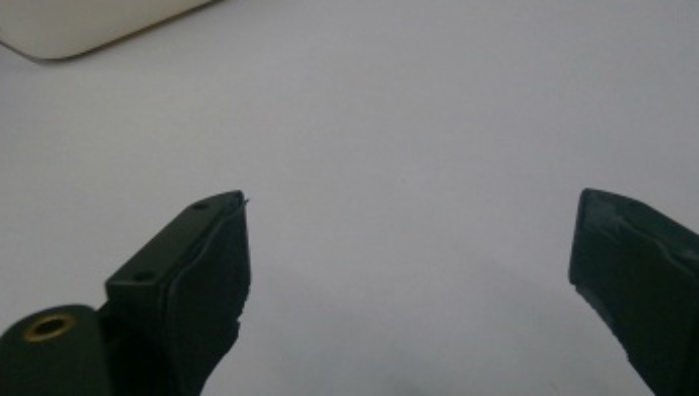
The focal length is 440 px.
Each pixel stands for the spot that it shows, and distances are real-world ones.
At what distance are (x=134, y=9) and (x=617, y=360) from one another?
37.7cm

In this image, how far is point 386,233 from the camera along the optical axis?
0.595 feet

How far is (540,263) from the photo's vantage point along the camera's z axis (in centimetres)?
16.4

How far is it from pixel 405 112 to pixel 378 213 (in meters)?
0.080

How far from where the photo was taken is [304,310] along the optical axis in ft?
0.521

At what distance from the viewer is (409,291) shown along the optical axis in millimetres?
160

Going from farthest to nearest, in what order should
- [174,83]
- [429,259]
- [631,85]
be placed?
[174,83]
[631,85]
[429,259]

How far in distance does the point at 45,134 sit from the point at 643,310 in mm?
296

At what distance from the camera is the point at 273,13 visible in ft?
1.213

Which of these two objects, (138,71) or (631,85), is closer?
(631,85)

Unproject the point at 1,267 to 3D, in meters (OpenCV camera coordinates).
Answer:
(-0.142, 0.028, 0.187)

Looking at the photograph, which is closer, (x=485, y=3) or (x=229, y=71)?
(x=229, y=71)

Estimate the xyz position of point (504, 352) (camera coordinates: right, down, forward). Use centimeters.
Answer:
(5.0, 5.0, 14.0)

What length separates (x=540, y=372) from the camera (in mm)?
134

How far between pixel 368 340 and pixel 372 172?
0.086m

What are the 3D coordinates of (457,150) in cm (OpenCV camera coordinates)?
(5.4, -2.4, 21.7)

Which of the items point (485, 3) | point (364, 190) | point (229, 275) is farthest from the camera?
point (485, 3)

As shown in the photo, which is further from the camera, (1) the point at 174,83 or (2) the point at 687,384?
(1) the point at 174,83

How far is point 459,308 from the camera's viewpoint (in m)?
0.154

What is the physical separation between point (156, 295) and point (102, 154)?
0.207 meters

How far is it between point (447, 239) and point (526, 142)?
3.11 inches

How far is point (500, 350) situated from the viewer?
0.141 metres

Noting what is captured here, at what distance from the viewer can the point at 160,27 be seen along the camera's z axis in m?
0.364
